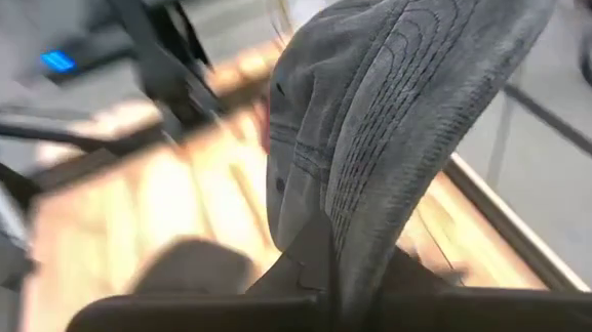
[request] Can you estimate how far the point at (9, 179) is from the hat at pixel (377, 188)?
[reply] 813 mm
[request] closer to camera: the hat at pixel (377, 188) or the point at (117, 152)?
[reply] the hat at pixel (377, 188)
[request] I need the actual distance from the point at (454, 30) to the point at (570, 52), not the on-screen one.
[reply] 2306 mm
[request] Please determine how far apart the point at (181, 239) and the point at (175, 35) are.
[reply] 545 mm
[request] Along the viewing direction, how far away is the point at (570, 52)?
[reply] 1775 mm
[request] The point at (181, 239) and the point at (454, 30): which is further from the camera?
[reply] the point at (181, 239)
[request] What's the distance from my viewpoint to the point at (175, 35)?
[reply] 848 mm
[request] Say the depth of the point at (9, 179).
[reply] 652 mm
